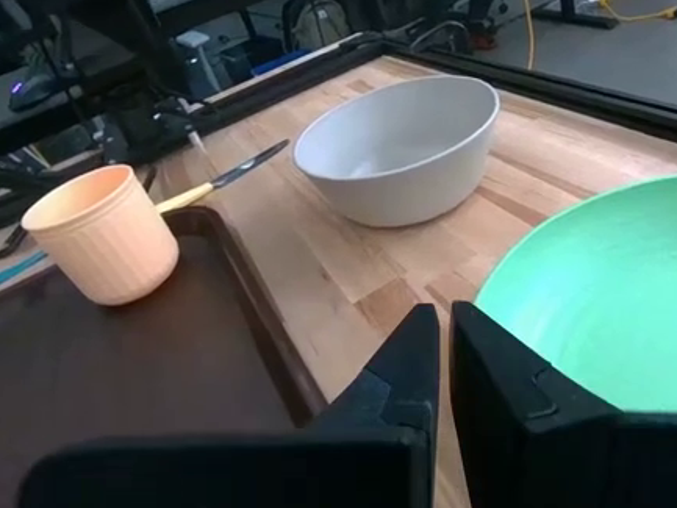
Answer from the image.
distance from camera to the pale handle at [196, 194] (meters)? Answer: Approx. 0.548 meters
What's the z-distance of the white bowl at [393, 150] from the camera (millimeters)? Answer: Approx. 484 millimeters
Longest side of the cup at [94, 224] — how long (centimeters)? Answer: Approx. 11.5 centimeters
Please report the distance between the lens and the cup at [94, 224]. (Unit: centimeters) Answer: Approx. 36.7 centimeters
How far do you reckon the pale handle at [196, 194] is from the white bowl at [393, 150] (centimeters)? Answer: Approx. 22.5 centimeters
